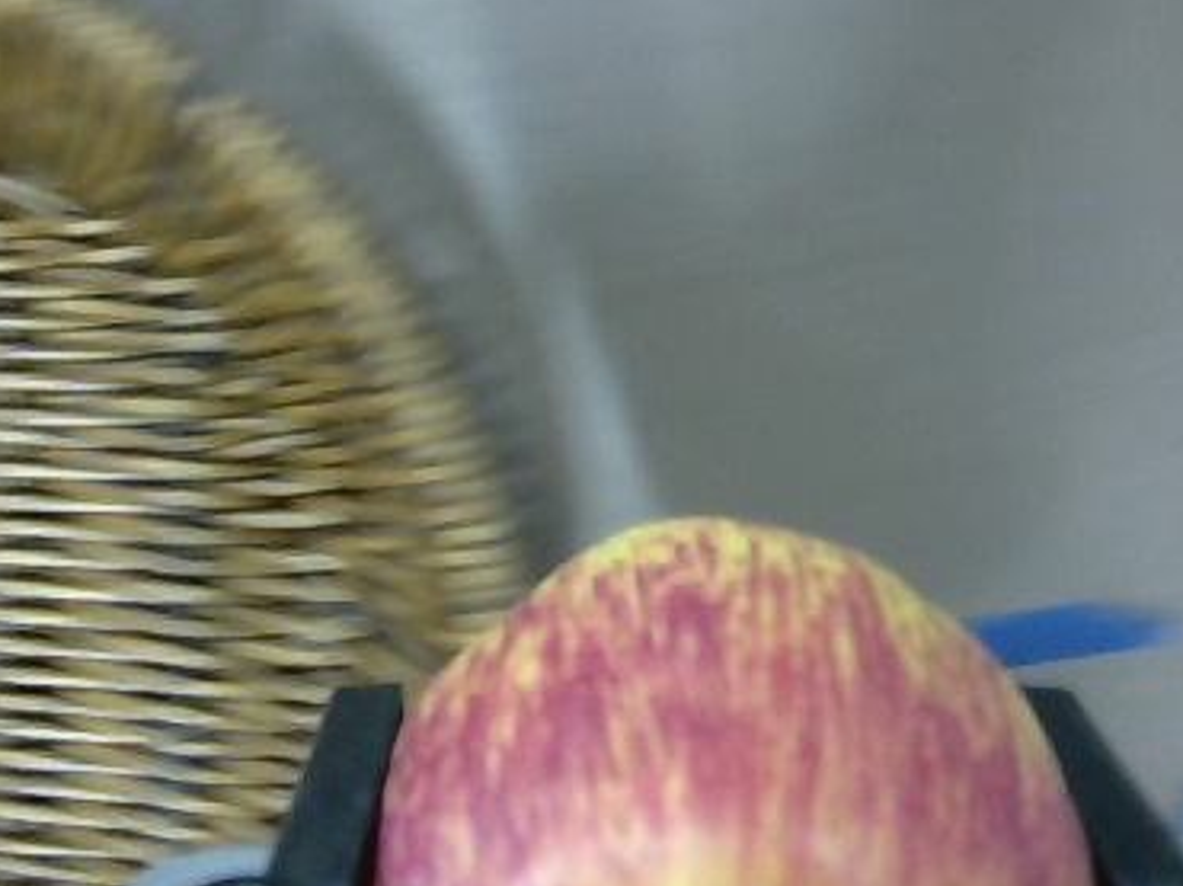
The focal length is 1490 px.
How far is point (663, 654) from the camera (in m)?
0.12
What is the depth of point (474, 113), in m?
0.24
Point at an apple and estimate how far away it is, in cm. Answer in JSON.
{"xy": [727, 794], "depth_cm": 11.0}
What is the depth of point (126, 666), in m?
0.26
